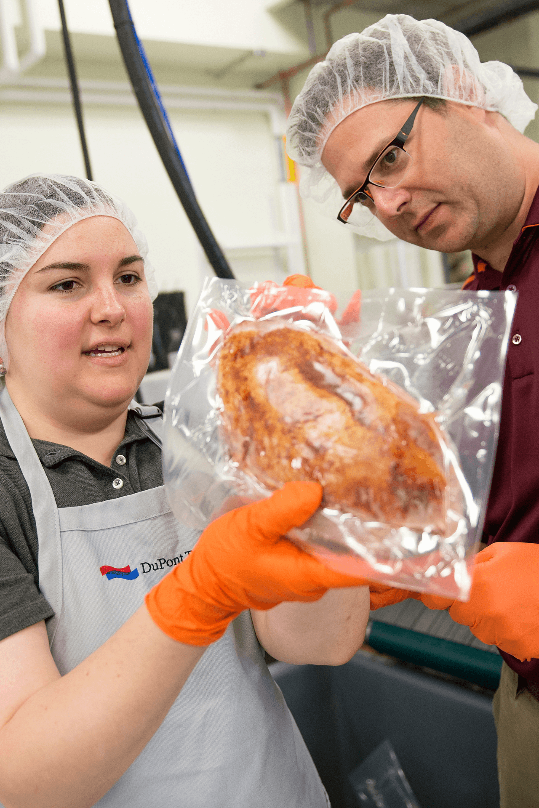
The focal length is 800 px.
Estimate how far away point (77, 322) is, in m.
0.80
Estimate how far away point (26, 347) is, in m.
0.81
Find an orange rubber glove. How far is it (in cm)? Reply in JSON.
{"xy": [242, 568], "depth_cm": 64.7}
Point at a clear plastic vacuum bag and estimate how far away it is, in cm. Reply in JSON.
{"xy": [345, 422], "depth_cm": 61.3}
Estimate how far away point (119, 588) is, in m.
0.81
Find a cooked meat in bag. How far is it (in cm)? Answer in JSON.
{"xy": [329, 425], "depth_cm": 61.3}
